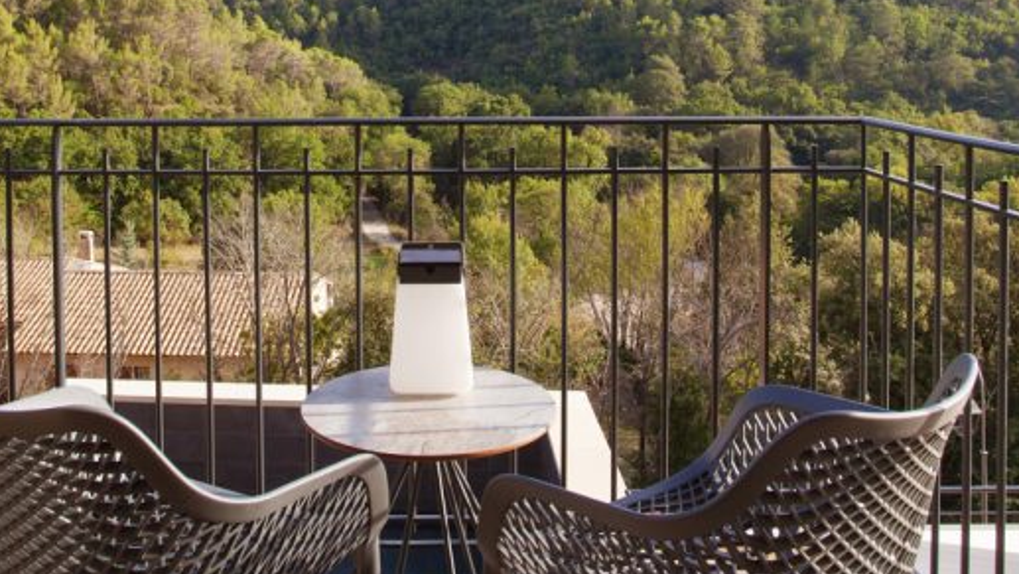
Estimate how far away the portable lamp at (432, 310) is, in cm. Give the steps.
Opposite edges: (432, 242), (431, 396)
Physical size: about 29.4 cm
Size in the image = sqrt((432 - 431)^2 + (396 - 242)^2) = 154 px
Focal length: about 990 px
Depth = focal length * physical size / size in the image = 990 * 29.4 / 154 = 189.0 cm
